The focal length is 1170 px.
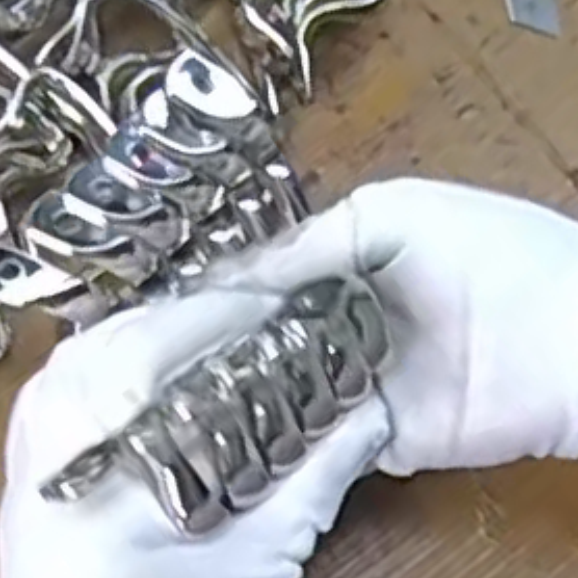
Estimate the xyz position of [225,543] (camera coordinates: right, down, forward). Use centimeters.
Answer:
(-1.6, 6.4, 29.2)

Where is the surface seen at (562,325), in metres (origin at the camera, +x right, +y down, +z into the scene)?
(0.072, 0.010, 0.307)

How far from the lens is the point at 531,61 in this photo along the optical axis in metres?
0.453

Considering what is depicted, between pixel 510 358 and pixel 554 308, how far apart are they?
17 mm

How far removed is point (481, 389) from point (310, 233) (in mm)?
64

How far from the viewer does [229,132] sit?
331 millimetres

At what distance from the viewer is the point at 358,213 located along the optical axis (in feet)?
1.064

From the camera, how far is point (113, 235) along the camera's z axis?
0.323 m

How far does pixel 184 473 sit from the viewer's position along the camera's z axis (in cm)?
28.5

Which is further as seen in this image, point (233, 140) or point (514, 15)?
point (514, 15)

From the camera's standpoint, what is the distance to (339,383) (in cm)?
30.9

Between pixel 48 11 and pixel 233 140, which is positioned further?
pixel 48 11

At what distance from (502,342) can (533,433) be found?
2.9 cm

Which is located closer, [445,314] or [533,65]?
[445,314]

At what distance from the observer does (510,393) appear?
1.023ft

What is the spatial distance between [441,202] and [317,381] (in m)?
0.060

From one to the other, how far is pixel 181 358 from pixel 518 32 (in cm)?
22.9

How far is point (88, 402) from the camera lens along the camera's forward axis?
293 mm

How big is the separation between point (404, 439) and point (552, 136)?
0.169m

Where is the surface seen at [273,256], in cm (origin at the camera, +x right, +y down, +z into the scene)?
(-0.4, -0.9, 32.9)

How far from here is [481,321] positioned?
1.009 ft
